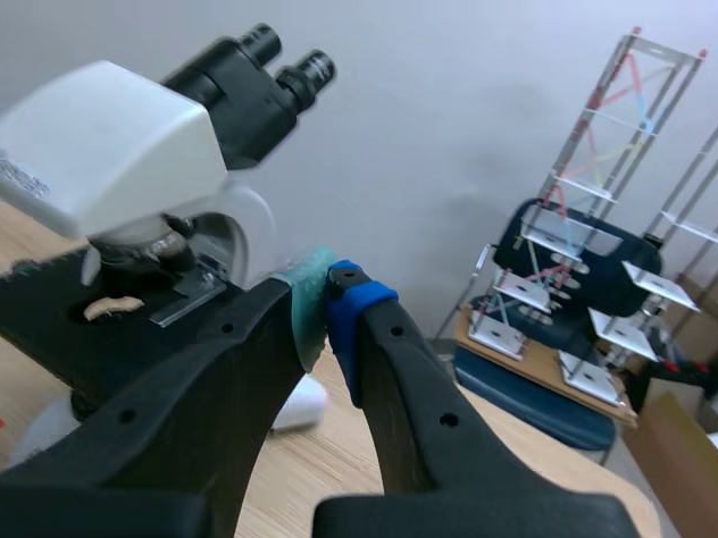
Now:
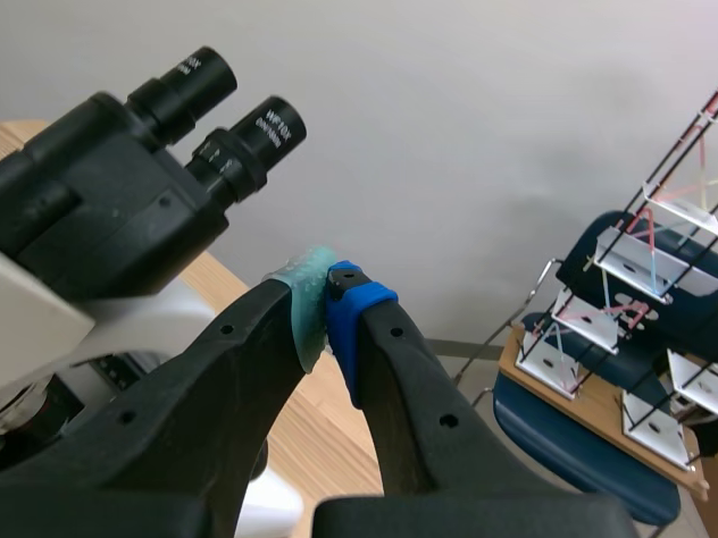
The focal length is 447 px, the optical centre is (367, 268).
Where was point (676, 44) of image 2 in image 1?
[560, 62]
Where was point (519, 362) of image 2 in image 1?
[471, 334]
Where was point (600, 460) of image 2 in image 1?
[548, 406]
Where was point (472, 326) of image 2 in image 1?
[423, 320]
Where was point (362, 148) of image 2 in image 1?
[314, 159]
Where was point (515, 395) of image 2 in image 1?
[472, 362]
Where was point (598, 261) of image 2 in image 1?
[524, 234]
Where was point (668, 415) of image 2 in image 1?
[597, 367]
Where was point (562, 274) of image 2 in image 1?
[498, 257]
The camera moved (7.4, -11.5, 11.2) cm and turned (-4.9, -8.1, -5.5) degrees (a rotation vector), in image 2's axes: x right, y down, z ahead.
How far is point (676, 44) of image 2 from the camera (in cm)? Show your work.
Same point in image 1: (560, 62)
Lens distortion: small
Corrected for the turn = (560, 62) rotated by (4.9, 8.1, 5.5) degrees = (676, 20)
Shift in y = 20 − 44 = -24 px
Pixels from centre = 20 − 268 = -248 px
Depth = (focal length × move down − pixels from centre × move ahead) ÷ shift = (447 × (-11.5) − (-248) × 11.2) ÷ (-24) = (-5140.5 − (-2777.6)) ÷ (-24) = -2362.9 ÷ (-24) = 98.5 cm
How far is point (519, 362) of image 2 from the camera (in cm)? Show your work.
Same point in image 1: (471, 334)
Lens distortion: small
Corrected for the turn = (471, 334) rotated by (4.9, 8.1, 5.5) degrees = (534, 310)
Shift in y = 310 − 362 = -52 px
Pixels from centre = 310 − 268 = 42 px
Depth = (focal length × move down − pixels from centre × move ahead) ÷ shift = (447 × (-11.5) − 42 × 11.2) ÷ (-52) = (-5140.5 − 470.4) ÷ (-52) = -5610.9 ÷ (-52) = 107.9 cm
